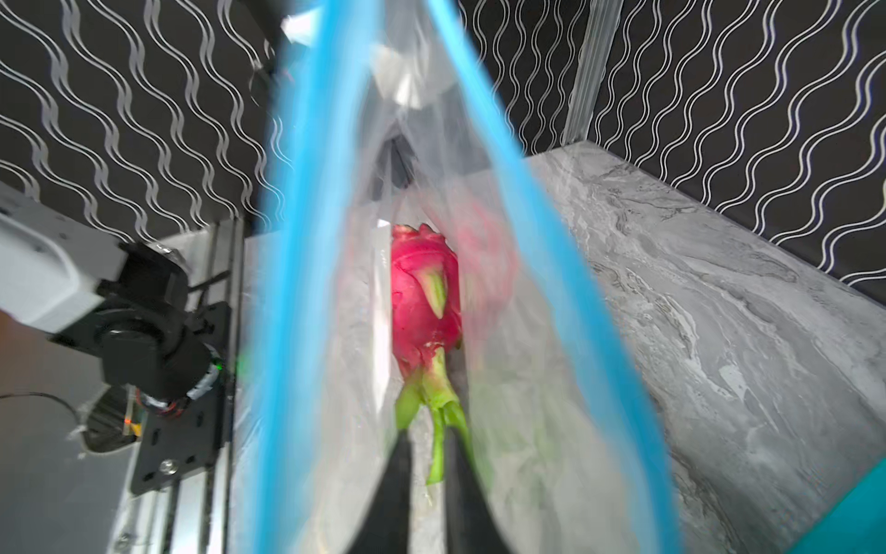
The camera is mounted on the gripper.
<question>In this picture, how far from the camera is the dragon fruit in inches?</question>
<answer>About 10.2 inches.</answer>
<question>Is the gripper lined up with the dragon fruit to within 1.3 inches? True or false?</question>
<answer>False.</answer>
